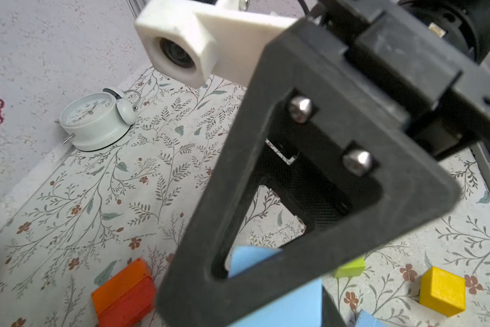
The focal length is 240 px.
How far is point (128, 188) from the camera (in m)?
0.383
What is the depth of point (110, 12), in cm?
55.1
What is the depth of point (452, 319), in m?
0.242
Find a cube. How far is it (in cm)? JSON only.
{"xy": [444, 286], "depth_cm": 23.9}
